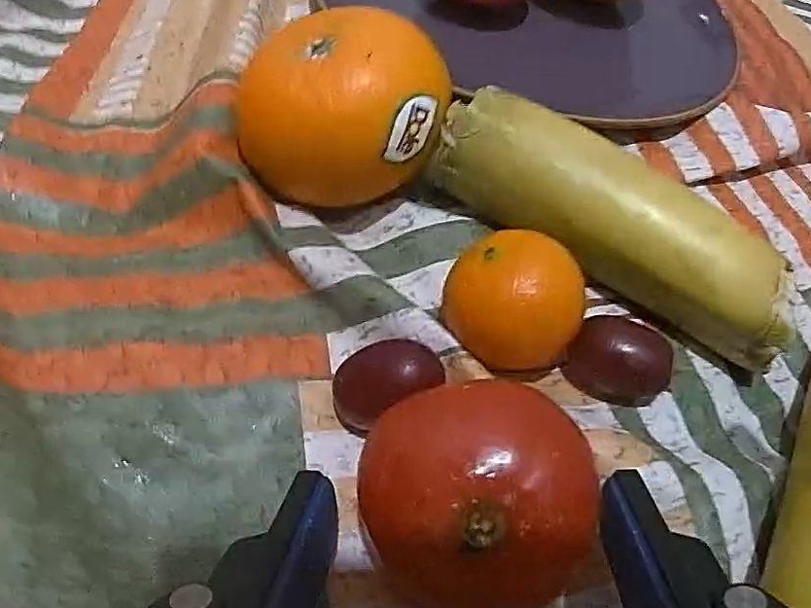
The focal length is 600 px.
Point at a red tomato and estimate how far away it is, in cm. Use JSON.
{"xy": [477, 483], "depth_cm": 9.6}
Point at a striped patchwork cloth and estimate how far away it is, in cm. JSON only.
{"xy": [18, 351], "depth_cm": 12.3}
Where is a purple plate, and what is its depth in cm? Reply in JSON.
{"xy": [655, 57], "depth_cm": 23.5}
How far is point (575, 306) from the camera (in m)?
0.14
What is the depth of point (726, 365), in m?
0.16
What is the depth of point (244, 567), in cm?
8.2
